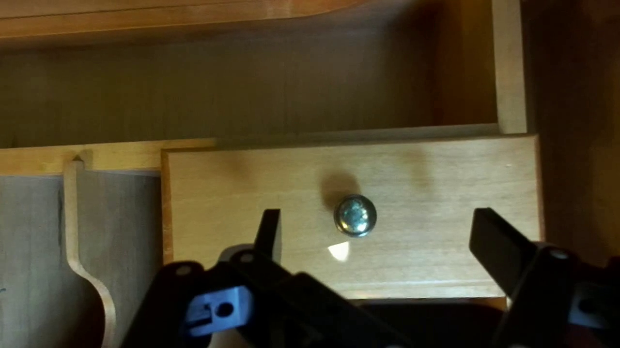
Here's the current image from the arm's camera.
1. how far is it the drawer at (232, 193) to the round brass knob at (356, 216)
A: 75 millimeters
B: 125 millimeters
A
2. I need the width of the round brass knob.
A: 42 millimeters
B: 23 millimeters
B
